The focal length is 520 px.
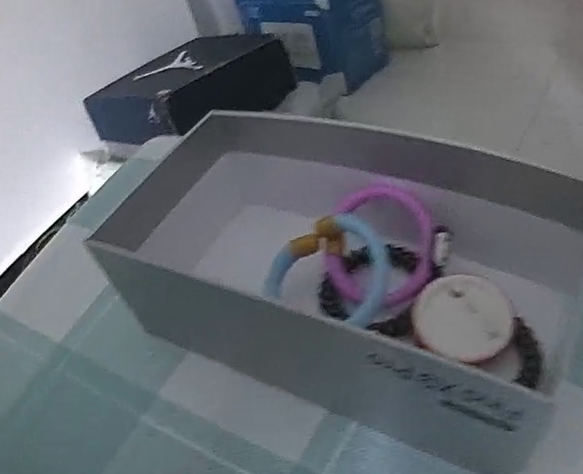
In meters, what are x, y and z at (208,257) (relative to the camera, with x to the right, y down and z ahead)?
(-0.042, 0.010, 0.264)

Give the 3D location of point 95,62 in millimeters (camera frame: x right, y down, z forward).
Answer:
(-385, -382, 979)

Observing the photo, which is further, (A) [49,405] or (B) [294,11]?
(B) [294,11]

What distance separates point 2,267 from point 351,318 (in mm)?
925

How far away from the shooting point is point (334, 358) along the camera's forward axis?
0.515 feet

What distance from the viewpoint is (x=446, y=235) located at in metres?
0.208

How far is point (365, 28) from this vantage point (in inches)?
48.30

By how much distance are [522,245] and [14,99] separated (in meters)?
0.931

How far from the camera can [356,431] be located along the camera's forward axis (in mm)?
182

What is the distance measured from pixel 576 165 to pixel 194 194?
94.0 centimetres

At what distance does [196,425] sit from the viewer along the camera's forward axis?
0.645 ft

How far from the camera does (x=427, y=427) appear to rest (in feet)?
0.511

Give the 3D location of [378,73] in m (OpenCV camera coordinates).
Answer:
(0.234, -0.442, 1.323)

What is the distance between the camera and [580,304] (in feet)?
0.452

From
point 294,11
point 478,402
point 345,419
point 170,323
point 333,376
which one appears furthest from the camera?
point 294,11

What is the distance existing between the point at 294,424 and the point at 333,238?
0.078 m

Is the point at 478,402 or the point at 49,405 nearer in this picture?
the point at 478,402

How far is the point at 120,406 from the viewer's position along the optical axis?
210 mm

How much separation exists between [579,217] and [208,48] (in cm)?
99.2

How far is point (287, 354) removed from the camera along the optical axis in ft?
0.566

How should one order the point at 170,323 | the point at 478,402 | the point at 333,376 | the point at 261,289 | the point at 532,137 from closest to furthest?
the point at 478,402 < the point at 333,376 < the point at 170,323 < the point at 261,289 < the point at 532,137

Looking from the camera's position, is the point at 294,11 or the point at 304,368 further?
the point at 294,11

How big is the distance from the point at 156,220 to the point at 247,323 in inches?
3.33
